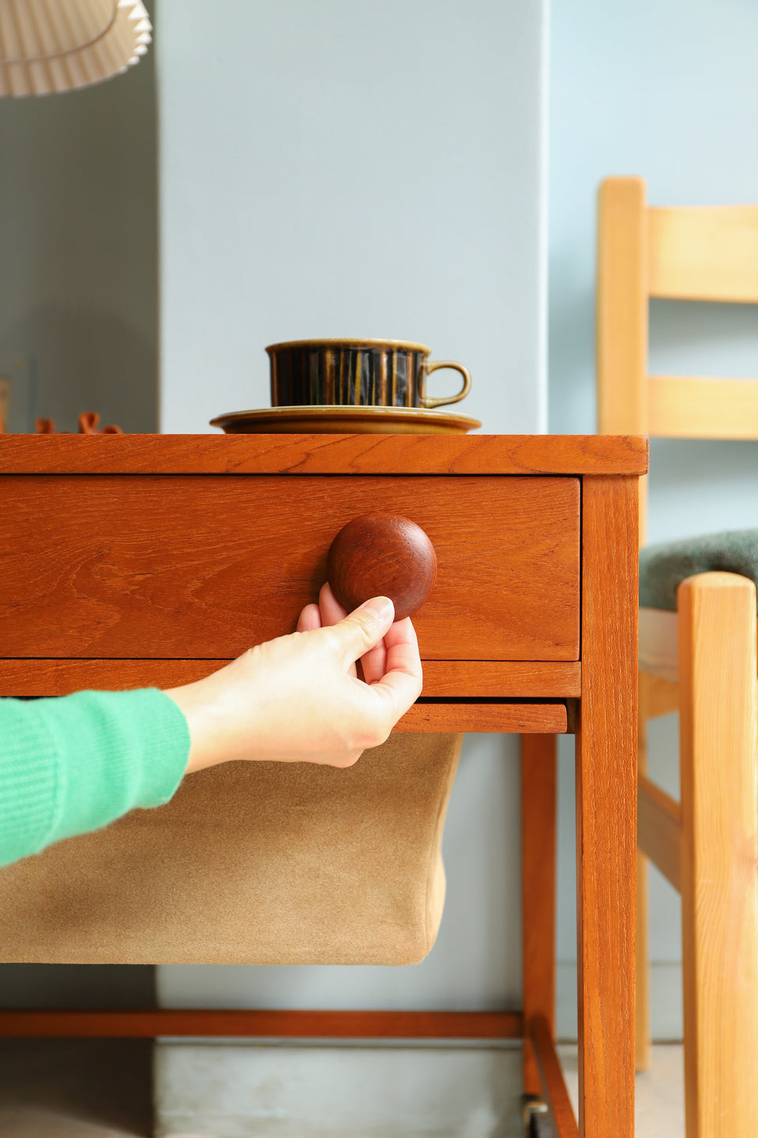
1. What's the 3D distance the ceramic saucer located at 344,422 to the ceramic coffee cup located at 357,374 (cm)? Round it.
Somewhere around 5 centimeters.
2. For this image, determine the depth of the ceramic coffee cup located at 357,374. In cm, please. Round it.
About 67 centimeters from the camera.
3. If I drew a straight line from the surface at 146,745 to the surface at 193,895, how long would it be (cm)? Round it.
approx 24 centimeters
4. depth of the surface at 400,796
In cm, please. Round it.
68 centimeters or so.
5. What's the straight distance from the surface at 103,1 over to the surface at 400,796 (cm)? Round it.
Roughly 72 centimeters in a straight line.
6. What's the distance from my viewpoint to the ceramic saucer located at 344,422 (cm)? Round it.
I'd say 63 centimeters.
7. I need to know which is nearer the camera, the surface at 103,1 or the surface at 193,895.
Should be the surface at 193,895.
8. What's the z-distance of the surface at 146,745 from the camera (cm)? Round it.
Estimated at 47 centimeters.
